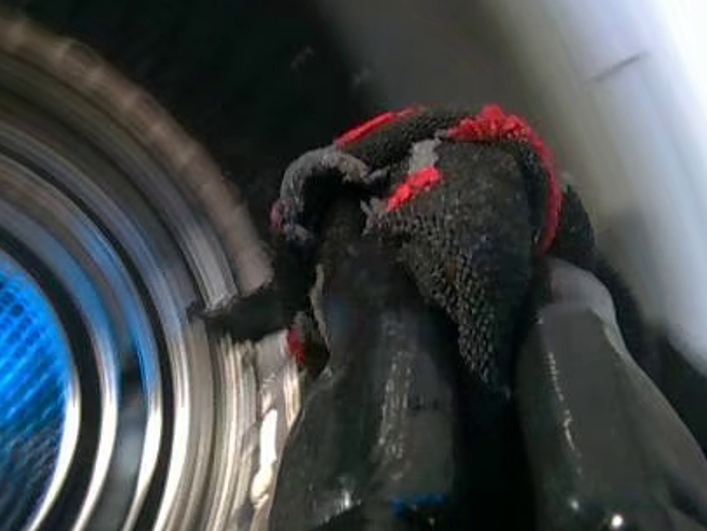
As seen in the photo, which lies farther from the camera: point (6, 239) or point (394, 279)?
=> point (6, 239)
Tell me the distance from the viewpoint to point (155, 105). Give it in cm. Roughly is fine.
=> 56
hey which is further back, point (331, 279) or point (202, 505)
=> point (202, 505)
